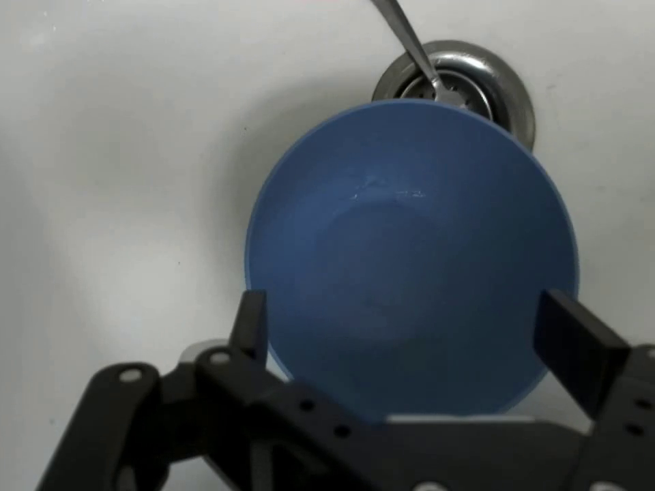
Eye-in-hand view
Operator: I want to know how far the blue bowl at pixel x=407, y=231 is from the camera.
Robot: 31.7 centimetres
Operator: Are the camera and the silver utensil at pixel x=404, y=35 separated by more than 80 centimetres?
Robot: nope
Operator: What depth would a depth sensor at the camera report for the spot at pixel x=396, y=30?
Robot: 33.2 centimetres
